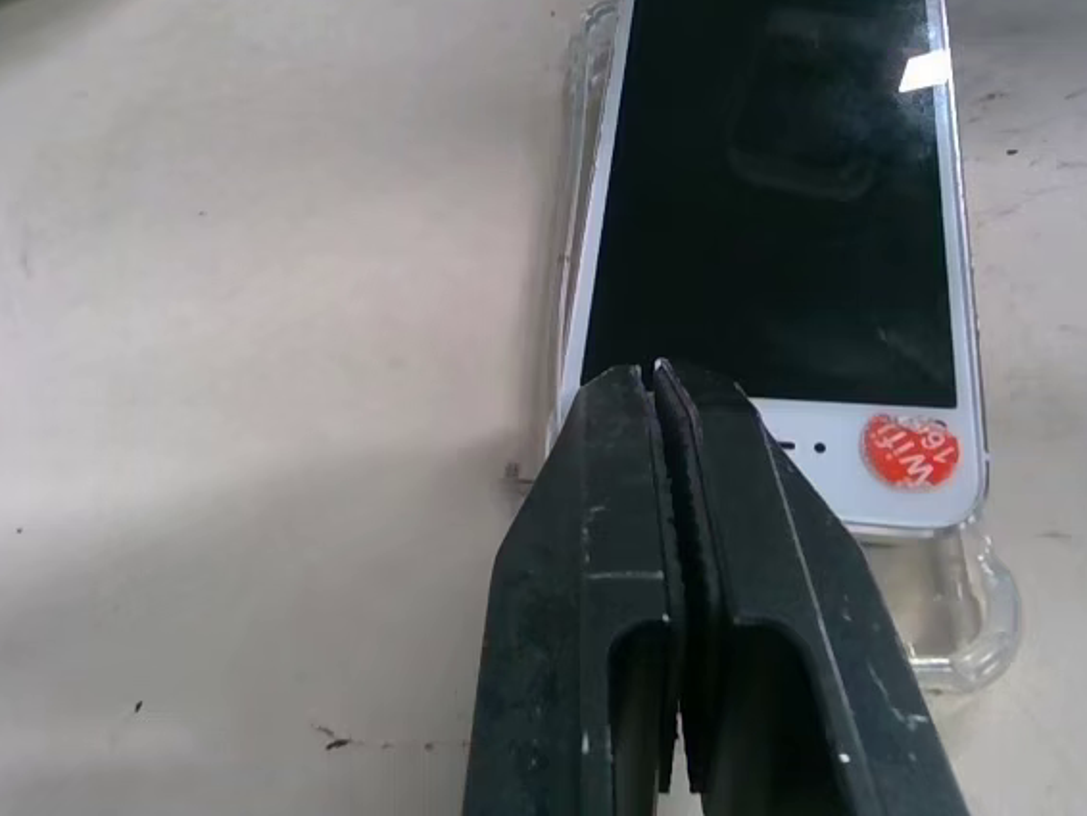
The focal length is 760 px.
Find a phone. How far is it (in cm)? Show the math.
Pixel: (774, 240)
Edge pixels: (584, 214), (965, 214)
Apparent span = 965 - 584 = 381 px
Real span ≈ 5.8 cm
Depth = focal length × real span / apparent span = 760 × 5.8 / 381 = 11.6 cm
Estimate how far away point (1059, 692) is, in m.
0.093
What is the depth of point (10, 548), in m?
0.110
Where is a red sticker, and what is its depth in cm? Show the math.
Pixel: (911, 452)
Edge pixels: (862, 450), (960, 455)
Apparent span = √((960 - 862)² + (455 - 450)²) = 98 px
Real span ≈ 1.2 cm
Depth = focal length × real span / apparent span = 760 × 1.2 / 98 = 9.3 cm
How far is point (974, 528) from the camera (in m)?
0.104
